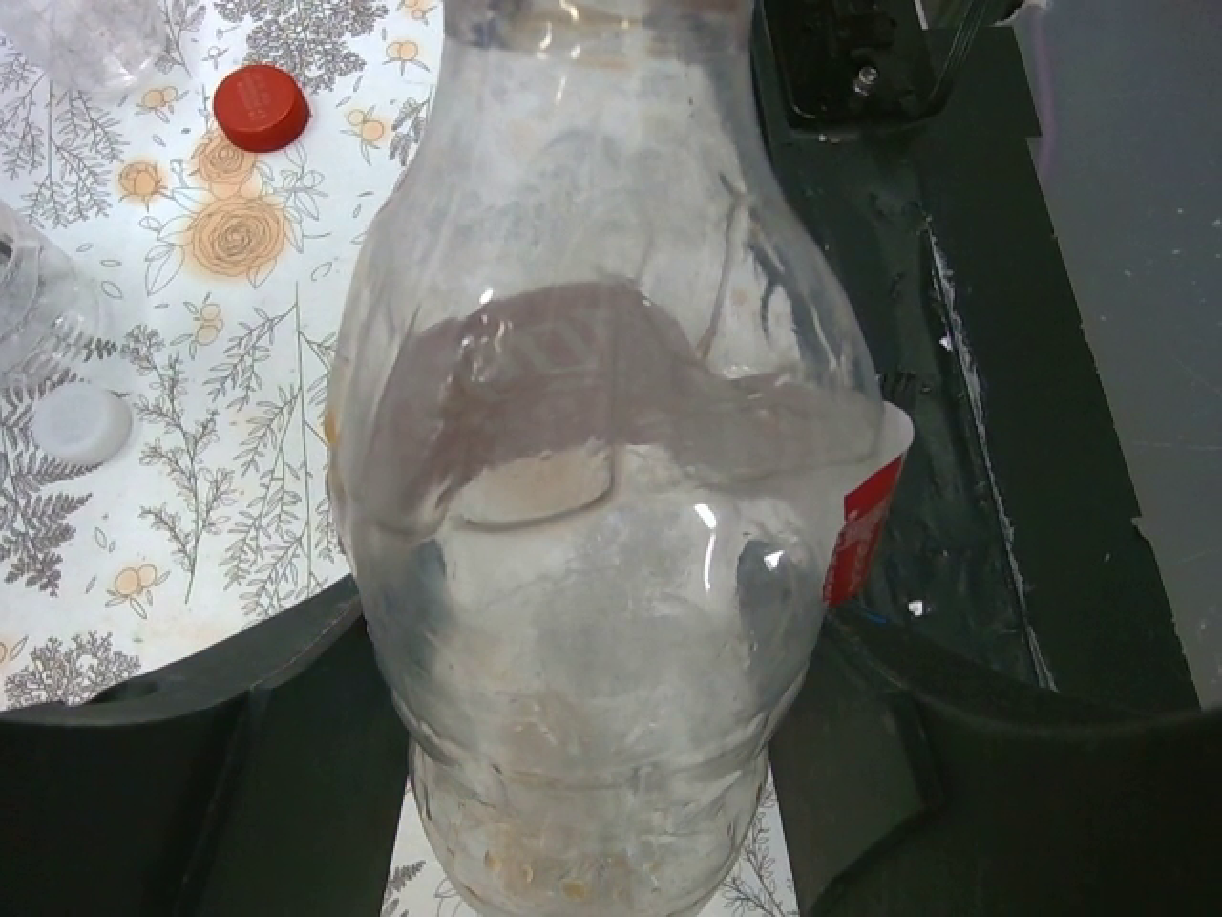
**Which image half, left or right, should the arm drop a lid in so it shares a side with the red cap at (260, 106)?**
Left.

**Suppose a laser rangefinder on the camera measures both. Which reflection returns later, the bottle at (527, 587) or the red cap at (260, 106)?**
The red cap.

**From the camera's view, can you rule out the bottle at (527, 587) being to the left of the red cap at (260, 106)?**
Yes.

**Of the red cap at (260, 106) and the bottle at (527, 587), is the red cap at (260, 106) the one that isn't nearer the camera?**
Yes.

